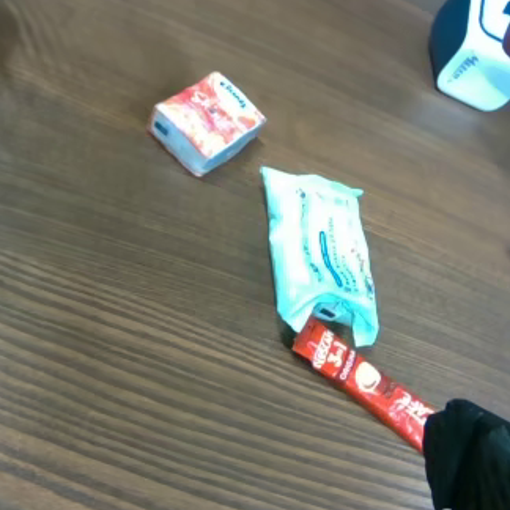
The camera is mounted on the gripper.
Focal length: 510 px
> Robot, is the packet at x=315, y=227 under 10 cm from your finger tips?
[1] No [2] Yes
1
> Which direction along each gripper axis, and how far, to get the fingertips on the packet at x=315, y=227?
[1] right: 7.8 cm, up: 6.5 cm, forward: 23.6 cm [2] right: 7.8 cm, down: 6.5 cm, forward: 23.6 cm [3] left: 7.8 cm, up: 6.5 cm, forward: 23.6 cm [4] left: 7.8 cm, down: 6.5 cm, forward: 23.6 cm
2
